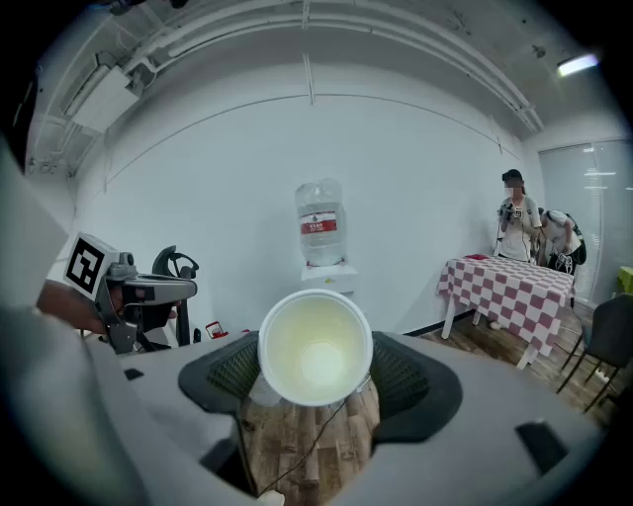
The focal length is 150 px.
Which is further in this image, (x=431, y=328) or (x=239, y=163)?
(x=431, y=328)

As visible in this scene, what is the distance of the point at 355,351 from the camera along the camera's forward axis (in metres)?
0.080

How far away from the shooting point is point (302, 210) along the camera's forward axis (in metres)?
0.743

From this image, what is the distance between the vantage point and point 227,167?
2.698 feet

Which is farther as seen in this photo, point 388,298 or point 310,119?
point 388,298

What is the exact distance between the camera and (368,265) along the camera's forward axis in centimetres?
98.8

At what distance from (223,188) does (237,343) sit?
1.094 meters

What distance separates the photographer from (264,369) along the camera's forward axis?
2.83 inches

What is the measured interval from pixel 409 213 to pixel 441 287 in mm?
661

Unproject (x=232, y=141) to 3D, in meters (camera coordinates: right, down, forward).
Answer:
(-0.571, -0.776, 0.788)

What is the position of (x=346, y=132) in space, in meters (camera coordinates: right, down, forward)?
(0.194, -0.817, 0.816)

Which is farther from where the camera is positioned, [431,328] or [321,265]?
[431,328]

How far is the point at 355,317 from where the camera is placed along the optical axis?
0.282 ft

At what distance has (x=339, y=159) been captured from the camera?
85.3 centimetres

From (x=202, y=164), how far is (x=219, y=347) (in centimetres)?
127.1

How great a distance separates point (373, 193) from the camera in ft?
2.955

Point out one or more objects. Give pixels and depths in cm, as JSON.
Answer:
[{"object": "yellow cup", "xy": [314, 347], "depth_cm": 9.5}]

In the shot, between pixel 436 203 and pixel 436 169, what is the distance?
268 millimetres
